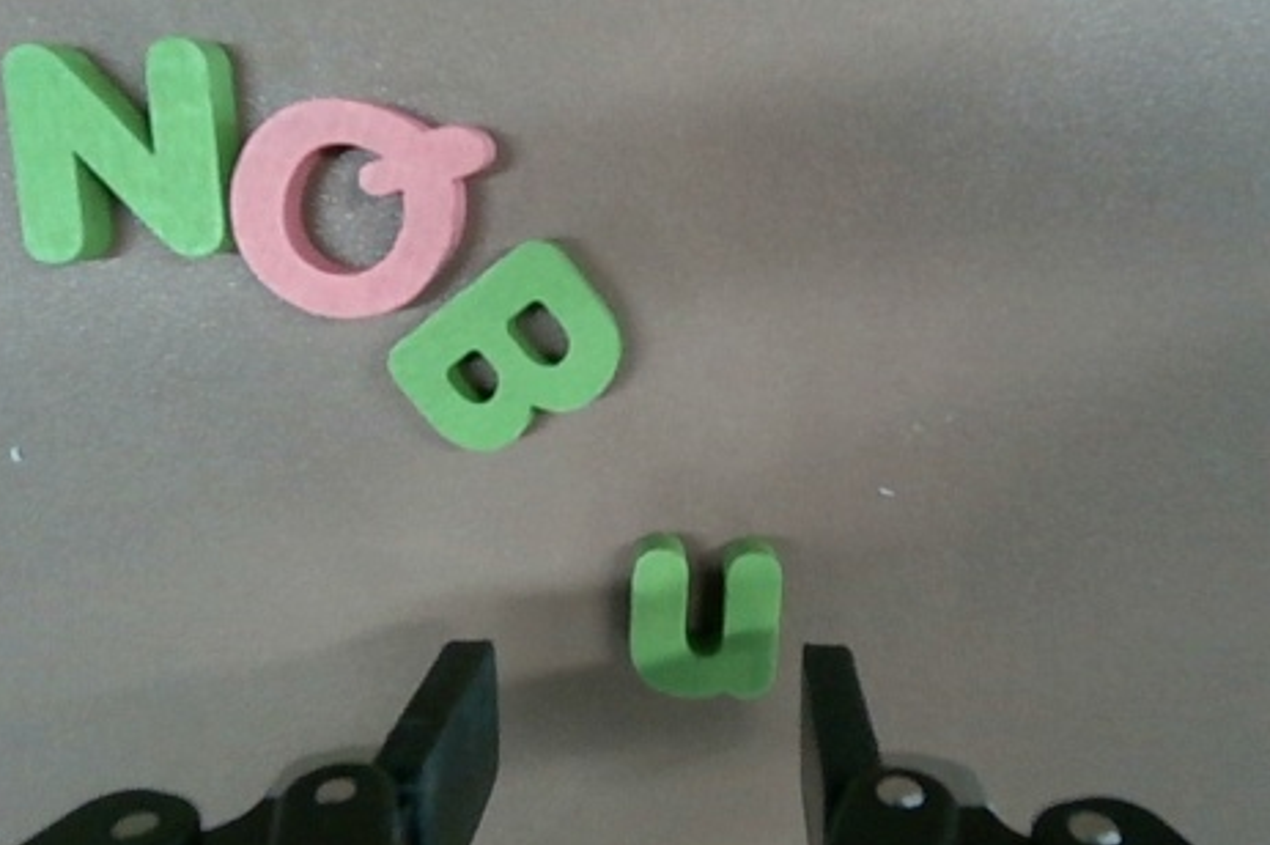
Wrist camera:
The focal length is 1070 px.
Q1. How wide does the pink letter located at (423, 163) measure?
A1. 3.4 centimeters

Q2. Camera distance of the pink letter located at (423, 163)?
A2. 15.3 centimeters

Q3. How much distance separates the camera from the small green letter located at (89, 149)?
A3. 15.2 centimeters

